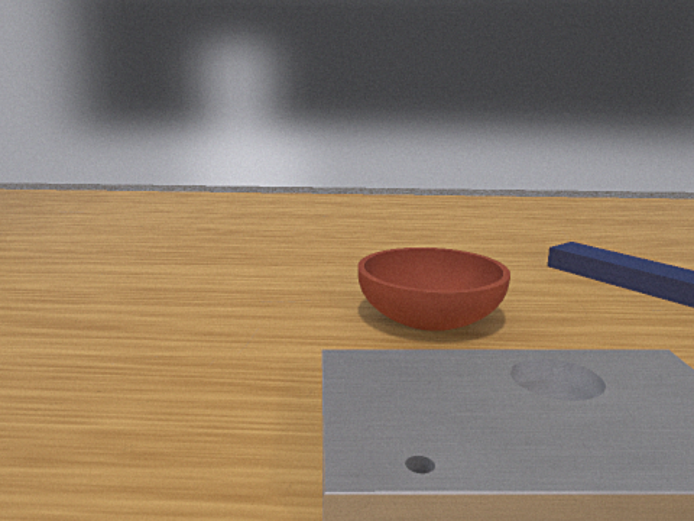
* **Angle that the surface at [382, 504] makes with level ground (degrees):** 90 degrees
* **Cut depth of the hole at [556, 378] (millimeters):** 10 mm
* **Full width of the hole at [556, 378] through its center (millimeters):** 35 mm
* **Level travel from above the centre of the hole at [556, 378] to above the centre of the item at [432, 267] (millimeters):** 122 mm
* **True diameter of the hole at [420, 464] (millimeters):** 9 mm
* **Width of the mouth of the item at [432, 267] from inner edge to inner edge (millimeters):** 77 mm
